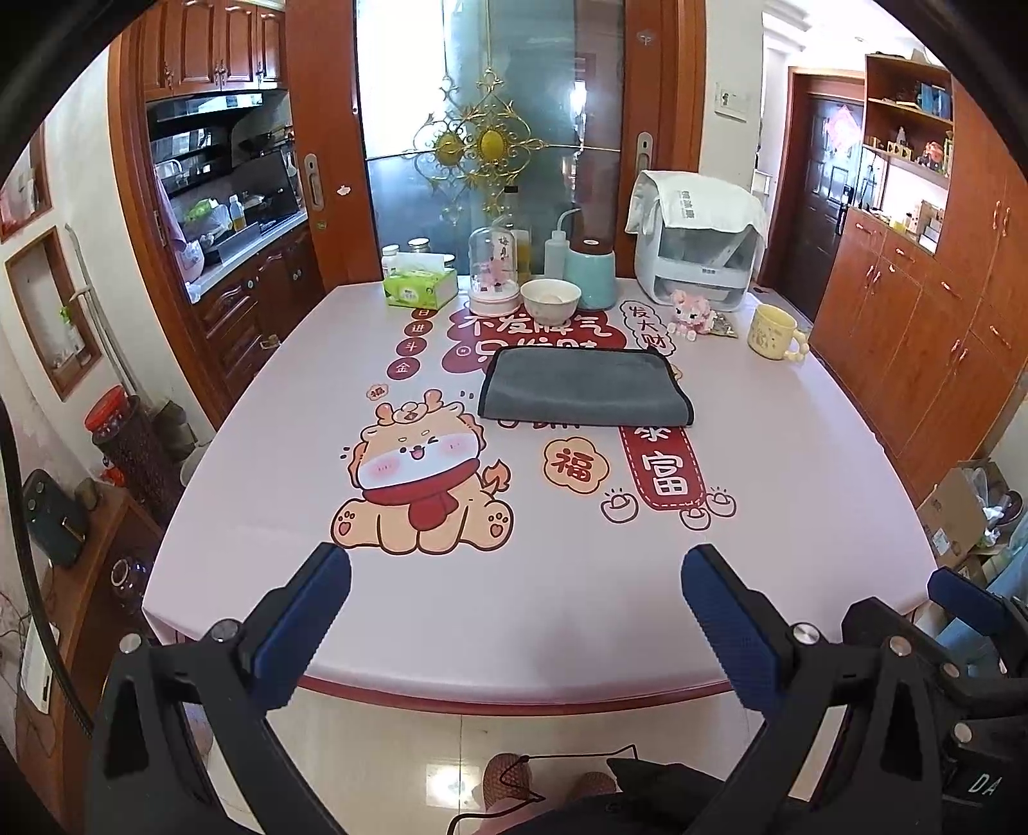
> With image x growing to the right, if the target is the yellow mug and the gripper is at the teal kettle, is the error (target x minus gripper x) negative or positive?
A: negative
B: positive
B
> Which half of the photo could you skip when looking for the yellow mug, right or left?
A: left
B: right
A
> If you read the photo like a line of Hebrew text, does the pink plush toy come after or before the middle?
A: after
B: before
B
